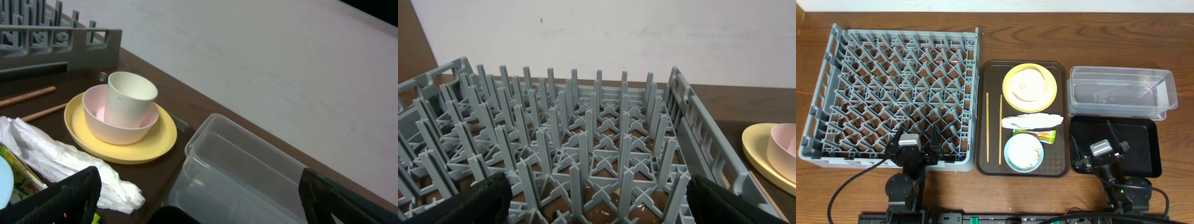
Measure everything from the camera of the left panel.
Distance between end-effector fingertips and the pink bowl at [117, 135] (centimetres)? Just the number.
22.9
